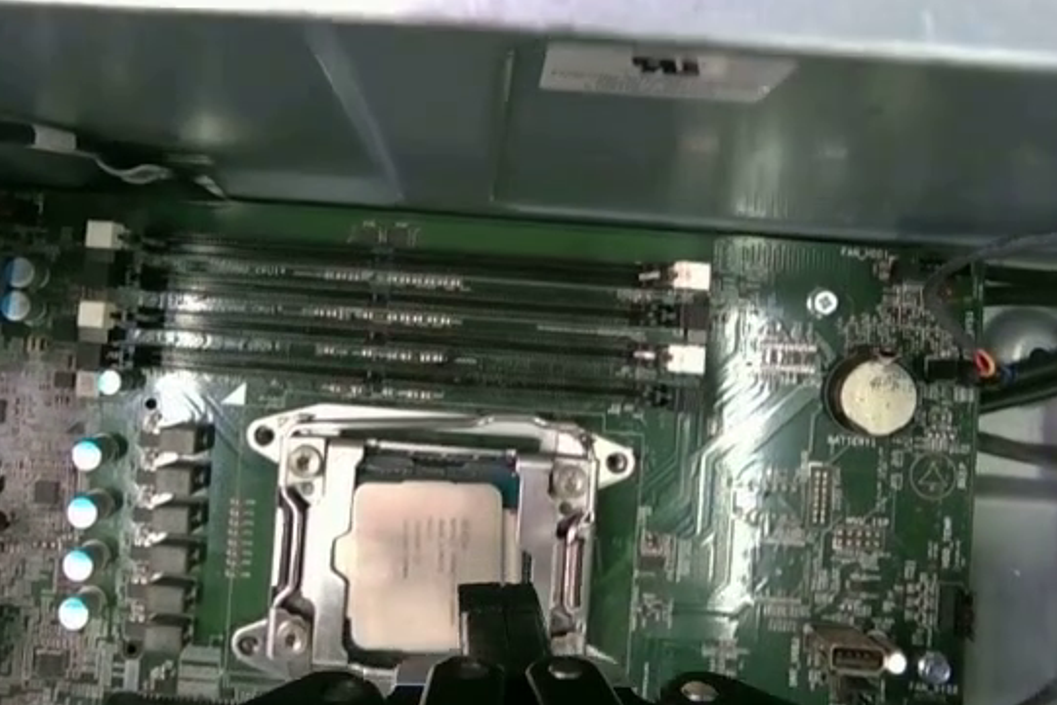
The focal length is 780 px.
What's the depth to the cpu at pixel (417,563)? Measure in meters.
0.198 m

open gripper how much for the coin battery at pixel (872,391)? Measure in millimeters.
23 mm

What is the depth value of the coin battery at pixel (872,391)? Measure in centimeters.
20.0 cm

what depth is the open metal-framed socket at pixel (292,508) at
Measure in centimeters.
20.2 cm

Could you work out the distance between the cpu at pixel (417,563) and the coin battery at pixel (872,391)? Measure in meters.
0.126 m

